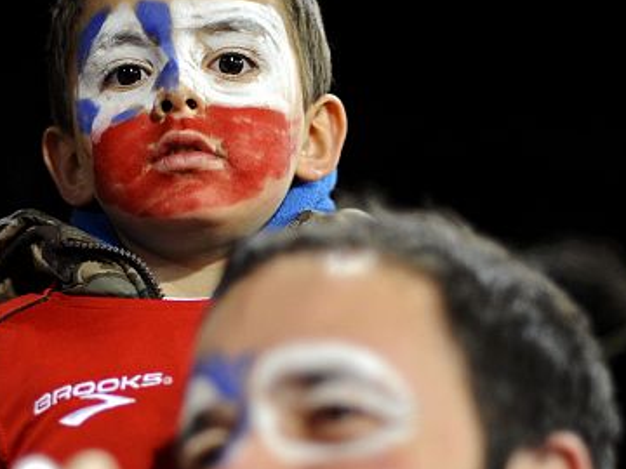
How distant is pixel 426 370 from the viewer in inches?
60.8

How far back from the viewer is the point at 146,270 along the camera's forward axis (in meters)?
2.16

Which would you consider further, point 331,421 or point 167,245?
point 167,245

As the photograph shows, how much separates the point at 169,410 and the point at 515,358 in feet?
1.74

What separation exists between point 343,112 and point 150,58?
1.02ft

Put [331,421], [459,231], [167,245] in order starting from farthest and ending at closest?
[167,245] > [459,231] > [331,421]

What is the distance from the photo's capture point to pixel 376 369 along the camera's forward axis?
153cm

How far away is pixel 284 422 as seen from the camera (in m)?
1.52

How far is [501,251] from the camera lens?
1.77 metres

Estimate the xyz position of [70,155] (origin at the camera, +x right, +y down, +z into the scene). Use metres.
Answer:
(-0.32, -0.11, 2.35)

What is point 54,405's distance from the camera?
202cm

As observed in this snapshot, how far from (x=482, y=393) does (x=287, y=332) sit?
0.59 feet

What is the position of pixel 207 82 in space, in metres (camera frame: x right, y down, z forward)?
(-0.13, -0.19, 2.17)

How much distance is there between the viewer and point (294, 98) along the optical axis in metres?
2.23

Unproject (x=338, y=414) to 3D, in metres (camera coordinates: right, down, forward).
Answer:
(0.02, 0.15, 1.51)

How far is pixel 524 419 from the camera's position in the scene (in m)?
1.59

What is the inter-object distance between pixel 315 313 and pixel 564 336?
0.26 m

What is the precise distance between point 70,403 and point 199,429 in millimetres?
472

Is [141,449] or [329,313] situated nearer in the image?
[329,313]

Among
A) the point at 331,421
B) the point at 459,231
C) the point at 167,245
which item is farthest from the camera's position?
the point at 167,245

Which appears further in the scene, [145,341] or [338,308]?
[145,341]

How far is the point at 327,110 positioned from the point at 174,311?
40 centimetres

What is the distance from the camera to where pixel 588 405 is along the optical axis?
5.49 ft
